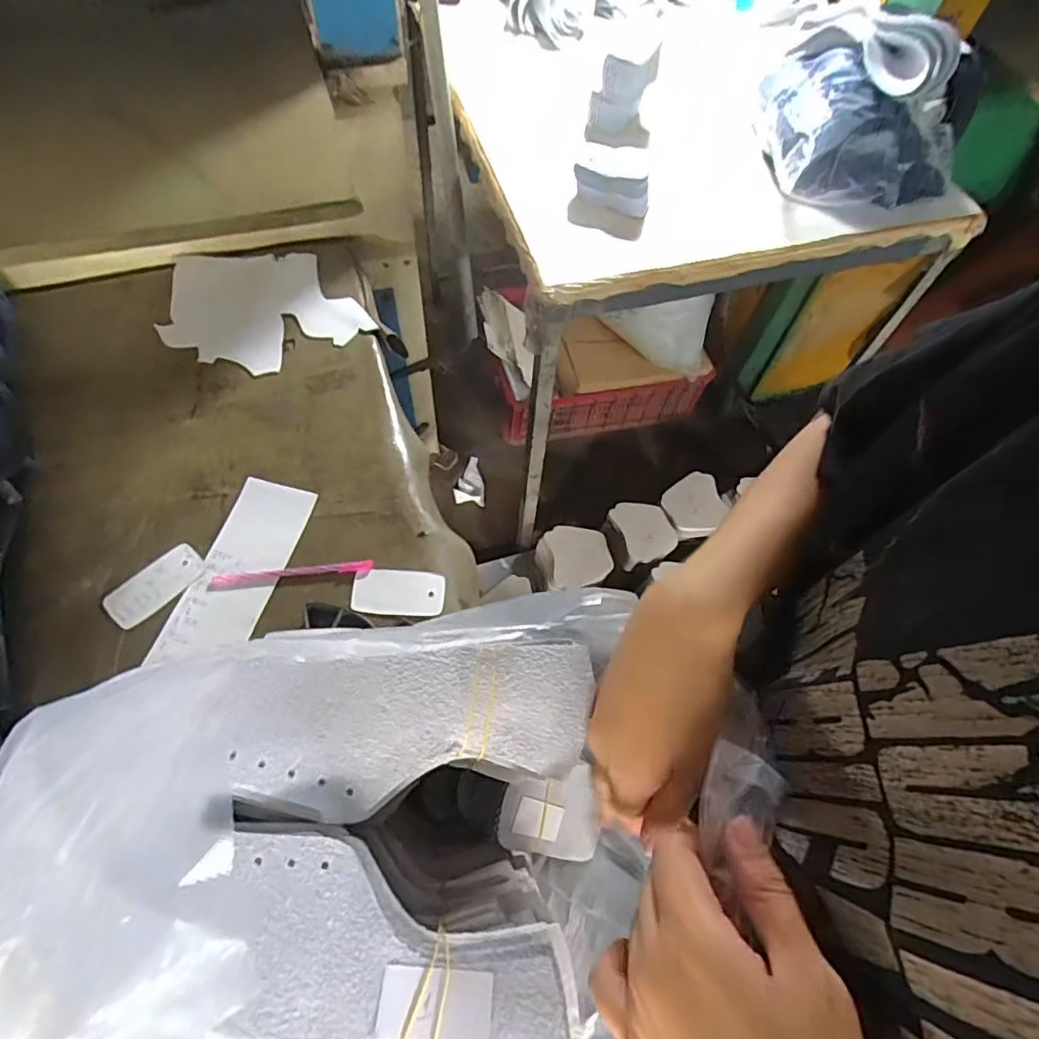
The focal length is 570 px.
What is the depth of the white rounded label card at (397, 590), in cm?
66.0
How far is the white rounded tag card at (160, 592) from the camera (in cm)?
64.7
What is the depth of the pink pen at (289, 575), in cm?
65.9
